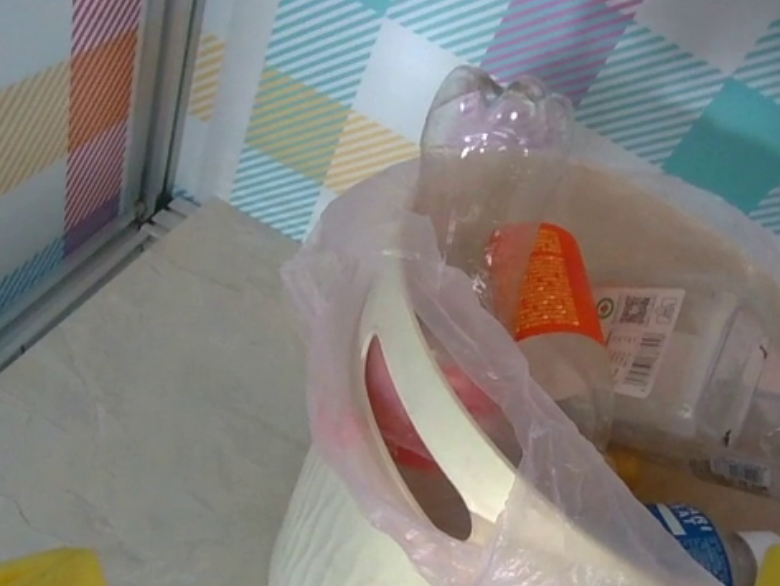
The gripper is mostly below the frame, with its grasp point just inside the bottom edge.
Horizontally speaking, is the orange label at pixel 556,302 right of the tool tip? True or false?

true

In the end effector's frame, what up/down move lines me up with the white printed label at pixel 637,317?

down by 0.067 m

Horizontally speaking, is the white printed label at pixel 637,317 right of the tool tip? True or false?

true

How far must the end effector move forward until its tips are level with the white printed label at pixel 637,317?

0.240 m

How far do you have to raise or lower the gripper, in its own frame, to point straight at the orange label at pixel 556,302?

down by 0.048 m

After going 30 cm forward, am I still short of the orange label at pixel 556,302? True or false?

false

